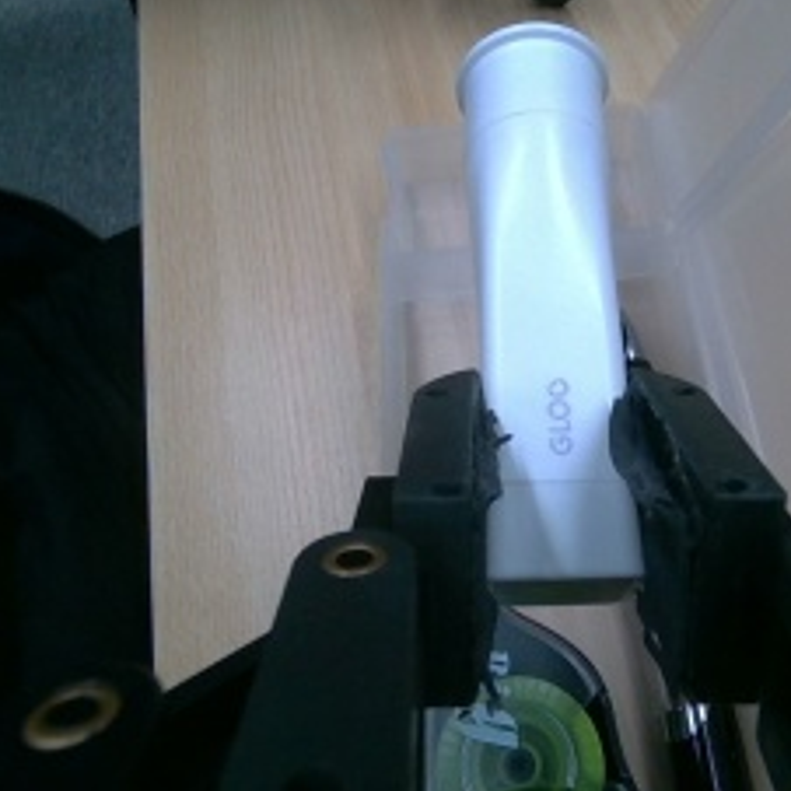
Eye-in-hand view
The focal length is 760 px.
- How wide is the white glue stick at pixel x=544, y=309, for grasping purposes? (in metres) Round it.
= 0.02
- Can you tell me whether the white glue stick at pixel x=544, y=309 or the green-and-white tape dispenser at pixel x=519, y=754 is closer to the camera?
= white glue stick
